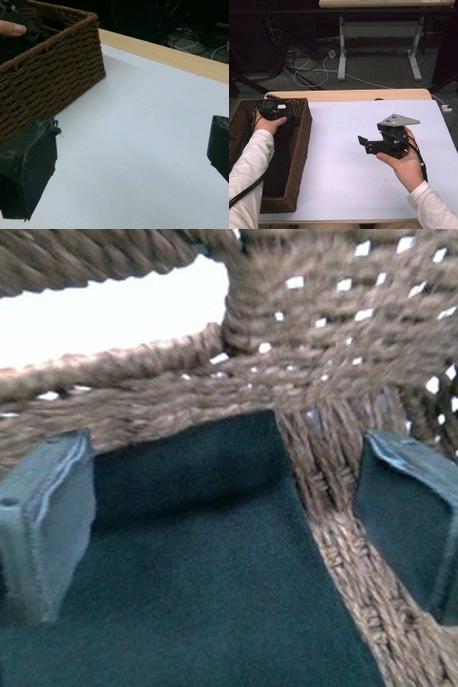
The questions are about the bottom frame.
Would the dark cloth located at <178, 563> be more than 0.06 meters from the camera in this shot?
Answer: yep
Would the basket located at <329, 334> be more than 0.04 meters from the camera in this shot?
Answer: yep
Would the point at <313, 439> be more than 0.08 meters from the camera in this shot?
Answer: yep
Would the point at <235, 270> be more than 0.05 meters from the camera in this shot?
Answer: yep
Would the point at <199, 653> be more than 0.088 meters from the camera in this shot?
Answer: yep
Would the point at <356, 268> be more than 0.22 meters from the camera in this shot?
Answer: nope
